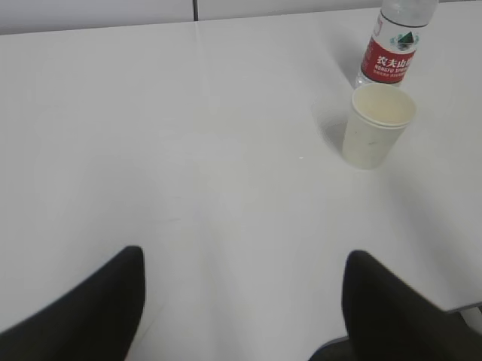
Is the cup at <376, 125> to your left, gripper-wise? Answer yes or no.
No.
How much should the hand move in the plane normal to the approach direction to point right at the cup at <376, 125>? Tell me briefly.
Go 5.5 in right and 1.0 in down.
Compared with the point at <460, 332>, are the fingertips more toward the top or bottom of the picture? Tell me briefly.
The fingertips are nearer the top of the picture than the point at <460, 332>.
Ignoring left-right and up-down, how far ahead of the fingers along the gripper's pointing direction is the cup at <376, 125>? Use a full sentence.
The forward distance from the fingertips along the gripper's axis to the cup at <376, 125> is 11.3 in.
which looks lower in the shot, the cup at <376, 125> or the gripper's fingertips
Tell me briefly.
The gripper's fingertips are lower in the shot.
